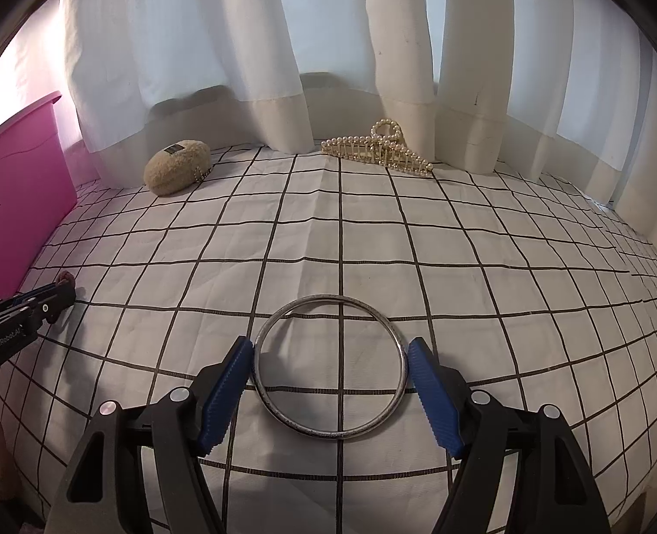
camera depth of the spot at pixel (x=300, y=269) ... 158mm.
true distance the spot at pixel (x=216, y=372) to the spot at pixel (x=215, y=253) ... 104mm.
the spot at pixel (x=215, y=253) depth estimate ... 169mm.
